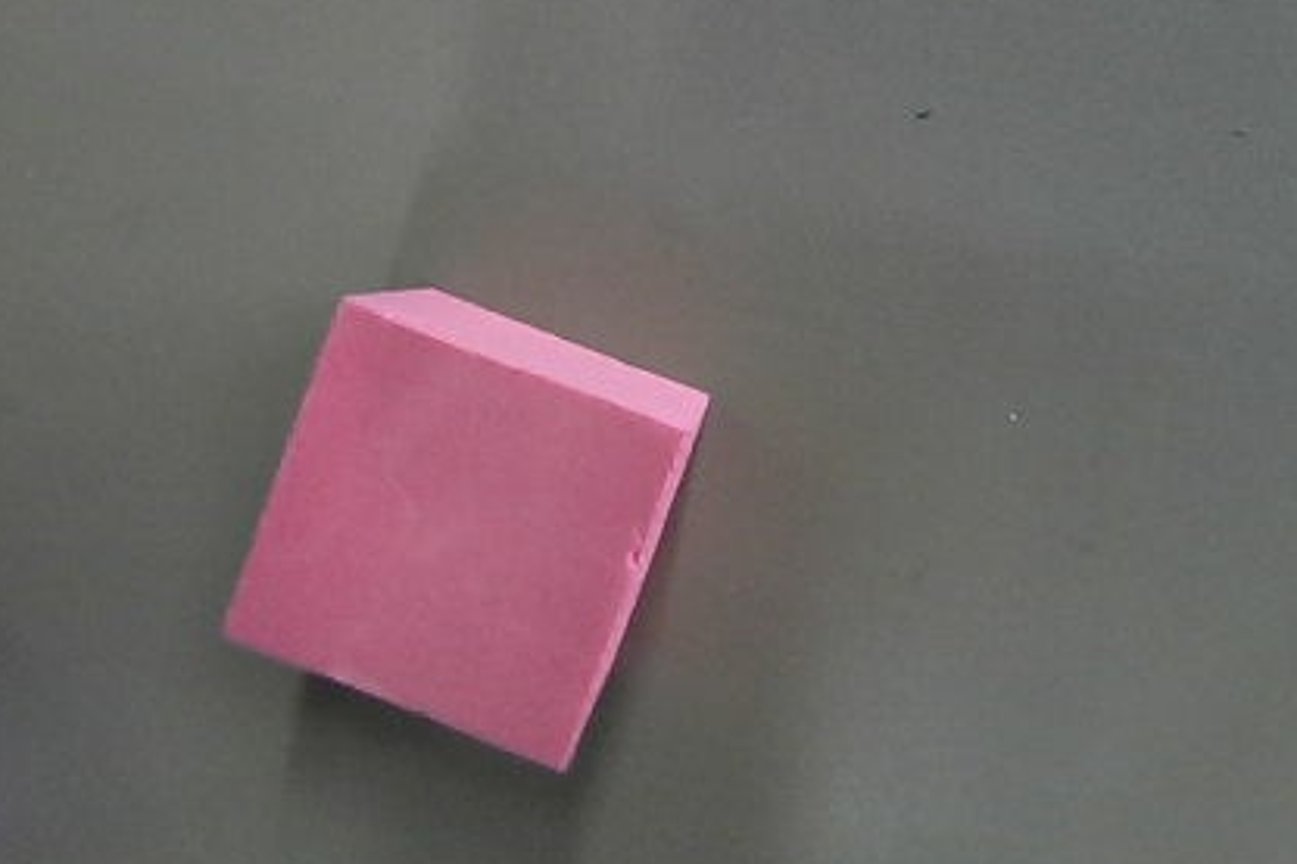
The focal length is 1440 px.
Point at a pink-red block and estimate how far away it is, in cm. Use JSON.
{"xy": [475, 488], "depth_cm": 23.7}
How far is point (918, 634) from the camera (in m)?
0.289
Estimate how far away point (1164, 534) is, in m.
0.284
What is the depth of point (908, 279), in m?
0.288
